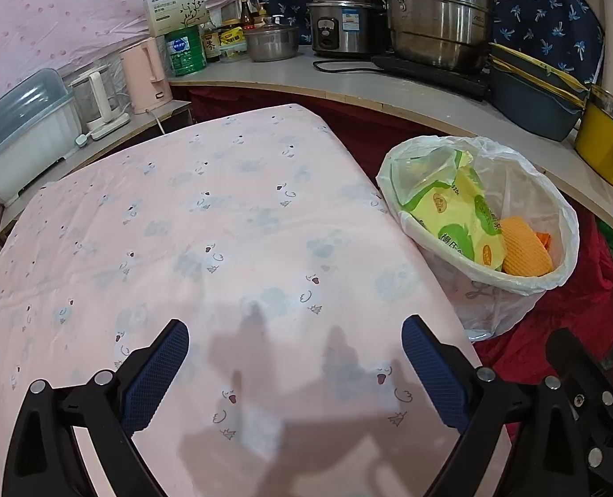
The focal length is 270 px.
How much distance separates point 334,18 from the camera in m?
0.572

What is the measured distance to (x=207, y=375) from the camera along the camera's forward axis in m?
0.162

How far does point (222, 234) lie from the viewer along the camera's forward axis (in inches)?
9.85

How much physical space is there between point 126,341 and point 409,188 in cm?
28.5

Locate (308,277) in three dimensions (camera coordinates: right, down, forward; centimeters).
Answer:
(0.2, 2.2, 21.1)

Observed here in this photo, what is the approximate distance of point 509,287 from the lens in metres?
0.175

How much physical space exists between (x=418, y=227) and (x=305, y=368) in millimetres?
146

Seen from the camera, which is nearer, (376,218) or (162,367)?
(162,367)

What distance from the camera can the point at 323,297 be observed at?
199mm

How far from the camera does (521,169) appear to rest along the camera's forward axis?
10.69 inches

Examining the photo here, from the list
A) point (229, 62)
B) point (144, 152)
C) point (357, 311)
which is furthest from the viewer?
point (229, 62)

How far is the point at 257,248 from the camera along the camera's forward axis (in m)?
0.235

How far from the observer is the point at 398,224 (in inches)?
9.39

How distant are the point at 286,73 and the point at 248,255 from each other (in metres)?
0.544

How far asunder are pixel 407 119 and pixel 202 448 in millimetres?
476

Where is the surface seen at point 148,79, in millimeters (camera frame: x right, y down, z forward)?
(-488, -528, 625)

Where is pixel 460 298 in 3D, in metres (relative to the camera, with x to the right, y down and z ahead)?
(0.145, 0.047, 0.225)

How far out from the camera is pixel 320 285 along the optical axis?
20.5cm

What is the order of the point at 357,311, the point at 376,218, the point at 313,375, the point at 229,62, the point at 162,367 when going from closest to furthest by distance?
the point at 162,367 → the point at 313,375 → the point at 357,311 → the point at 376,218 → the point at 229,62

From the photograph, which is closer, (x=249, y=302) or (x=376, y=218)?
(x=249, y=302)

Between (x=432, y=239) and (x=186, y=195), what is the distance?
0.883ft

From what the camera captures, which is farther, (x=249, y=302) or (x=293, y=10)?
(x=293, y=10)

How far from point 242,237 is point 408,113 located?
325mm
